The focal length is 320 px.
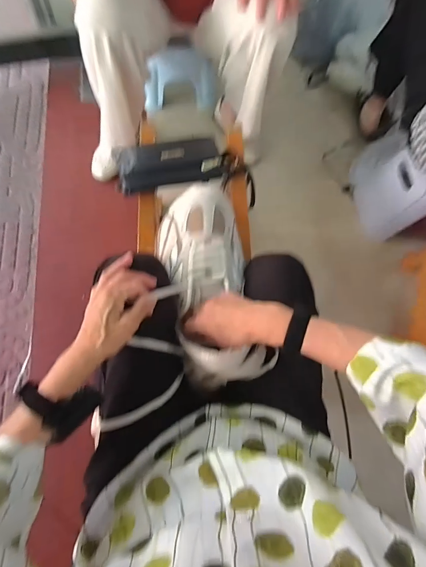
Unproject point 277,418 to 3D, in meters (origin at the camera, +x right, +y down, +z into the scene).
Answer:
(0.091, 0.190, 0.451)

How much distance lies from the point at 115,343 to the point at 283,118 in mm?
1155

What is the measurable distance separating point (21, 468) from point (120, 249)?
0.749 m

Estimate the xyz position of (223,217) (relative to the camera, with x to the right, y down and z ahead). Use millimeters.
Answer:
(18, -110, 537)

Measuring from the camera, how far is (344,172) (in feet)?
3.523

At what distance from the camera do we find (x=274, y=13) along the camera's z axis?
25.11 inches

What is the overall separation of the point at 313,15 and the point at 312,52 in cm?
10.7

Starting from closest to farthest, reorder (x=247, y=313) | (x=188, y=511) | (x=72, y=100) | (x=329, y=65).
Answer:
1. (x=188, y=511)
2. (x=247, y=313)
3. (x=72, y=100)
4. (x=329, y=65)

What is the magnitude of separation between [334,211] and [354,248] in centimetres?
14.5

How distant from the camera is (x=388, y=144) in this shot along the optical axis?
104.4 centimetres

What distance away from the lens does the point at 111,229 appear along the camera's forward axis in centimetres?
98.6

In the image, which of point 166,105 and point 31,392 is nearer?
point 31,392

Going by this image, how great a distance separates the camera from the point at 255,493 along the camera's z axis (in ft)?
1.111

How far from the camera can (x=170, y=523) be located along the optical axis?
341mm

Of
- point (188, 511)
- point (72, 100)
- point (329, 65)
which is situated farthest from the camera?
point (329, 65)

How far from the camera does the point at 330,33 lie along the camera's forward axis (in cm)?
115.4

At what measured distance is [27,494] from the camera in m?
0.324

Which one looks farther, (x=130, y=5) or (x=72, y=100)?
(x=72, y=100)

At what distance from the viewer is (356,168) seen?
3.597 feet

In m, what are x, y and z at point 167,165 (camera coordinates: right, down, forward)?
(-0.086, -0.222, 0.602)

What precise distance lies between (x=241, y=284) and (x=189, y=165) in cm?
26.0

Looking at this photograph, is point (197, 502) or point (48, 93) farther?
point (48, 93)

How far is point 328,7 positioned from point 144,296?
1285 millimetres
